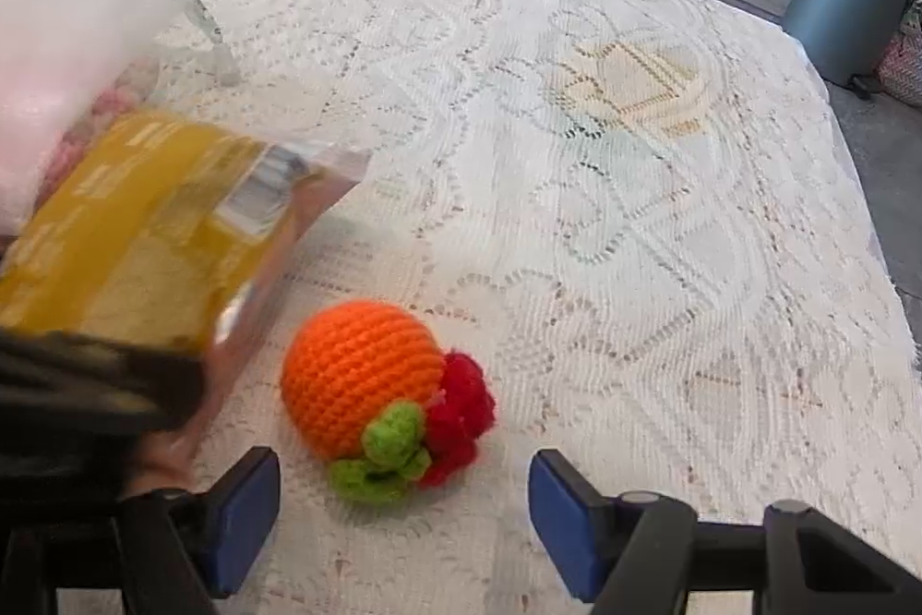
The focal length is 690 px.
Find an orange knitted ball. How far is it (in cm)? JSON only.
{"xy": [358, 357], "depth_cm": 16.4}
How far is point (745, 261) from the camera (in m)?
0.253
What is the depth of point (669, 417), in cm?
20.6
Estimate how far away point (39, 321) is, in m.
0.152
